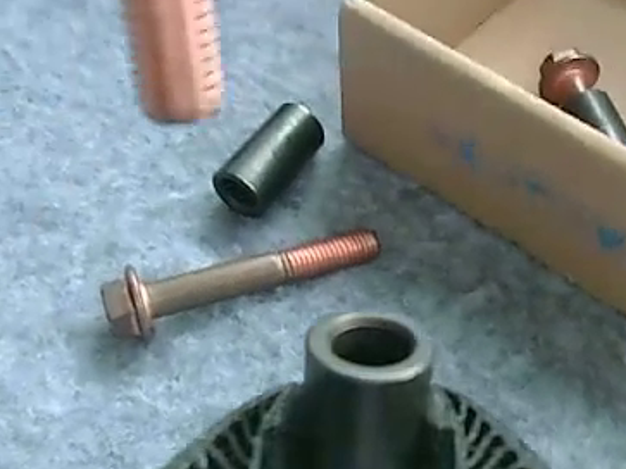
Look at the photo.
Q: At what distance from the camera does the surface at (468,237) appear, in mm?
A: 228 mm.
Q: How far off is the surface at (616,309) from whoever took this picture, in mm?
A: 210 mm.
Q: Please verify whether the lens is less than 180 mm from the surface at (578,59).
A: No.
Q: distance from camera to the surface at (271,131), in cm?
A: 23.5 cm.
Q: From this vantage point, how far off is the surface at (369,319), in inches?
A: 4.4 in.
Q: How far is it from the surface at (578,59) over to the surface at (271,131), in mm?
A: 101 mm.
